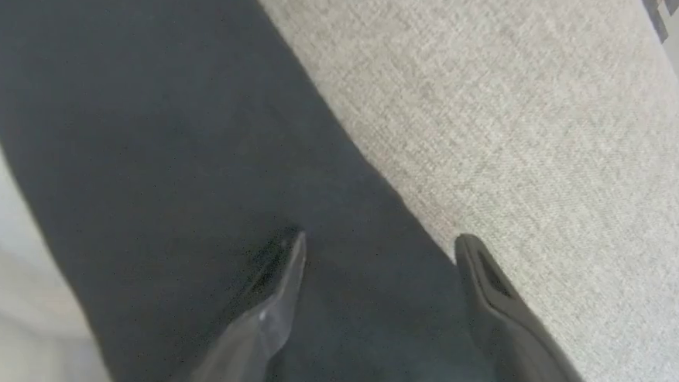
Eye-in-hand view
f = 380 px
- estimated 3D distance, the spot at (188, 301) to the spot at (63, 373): 3 cm
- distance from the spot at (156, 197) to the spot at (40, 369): 4 cm
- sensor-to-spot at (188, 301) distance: 9 cm
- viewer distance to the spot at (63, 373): 8 cm
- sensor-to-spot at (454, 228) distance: 11 cm
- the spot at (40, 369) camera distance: 8 cm
